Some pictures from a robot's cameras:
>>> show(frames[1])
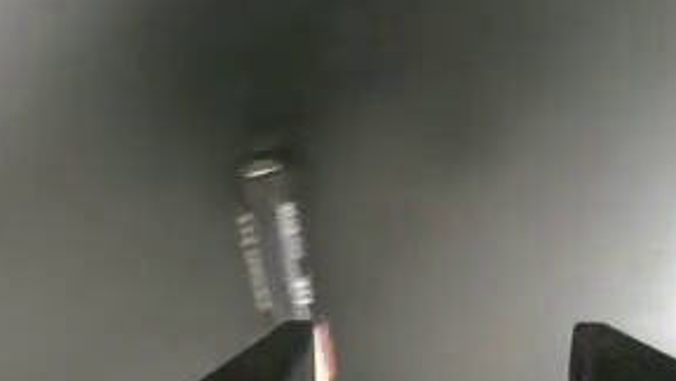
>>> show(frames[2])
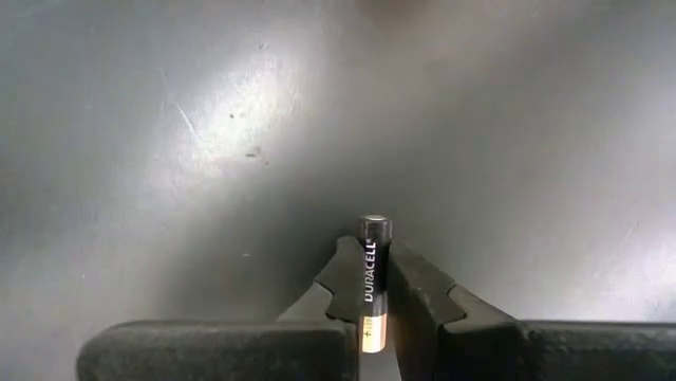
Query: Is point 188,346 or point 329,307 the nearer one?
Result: point 188,346
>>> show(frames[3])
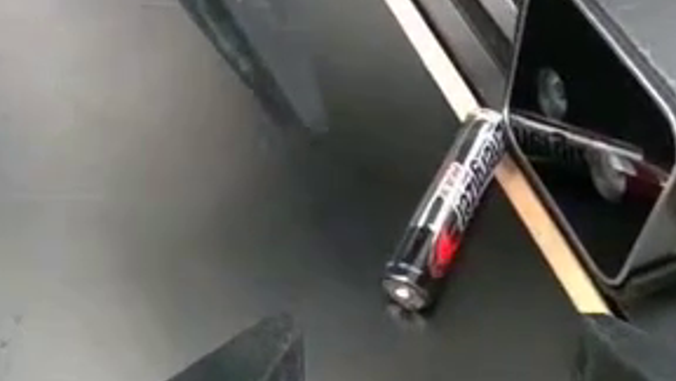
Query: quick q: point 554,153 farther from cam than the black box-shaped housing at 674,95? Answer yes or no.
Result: Yes
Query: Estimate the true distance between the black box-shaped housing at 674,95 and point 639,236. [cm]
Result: 2.8
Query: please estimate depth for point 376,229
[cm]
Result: 16.2
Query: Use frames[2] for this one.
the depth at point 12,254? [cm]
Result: 10.5
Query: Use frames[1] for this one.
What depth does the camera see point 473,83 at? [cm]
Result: 14.6
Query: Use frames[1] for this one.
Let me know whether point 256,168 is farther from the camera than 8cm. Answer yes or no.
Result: Yes
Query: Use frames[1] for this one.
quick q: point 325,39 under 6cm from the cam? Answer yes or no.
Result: No
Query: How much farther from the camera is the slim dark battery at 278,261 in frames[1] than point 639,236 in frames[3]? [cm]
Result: 4.1
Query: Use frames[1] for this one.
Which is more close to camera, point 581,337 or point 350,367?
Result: point 581,337
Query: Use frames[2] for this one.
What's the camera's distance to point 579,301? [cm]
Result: 13.3
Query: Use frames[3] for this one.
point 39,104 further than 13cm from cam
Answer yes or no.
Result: Yes
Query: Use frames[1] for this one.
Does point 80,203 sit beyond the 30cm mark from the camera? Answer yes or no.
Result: No
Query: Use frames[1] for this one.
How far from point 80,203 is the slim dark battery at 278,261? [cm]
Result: 4.0
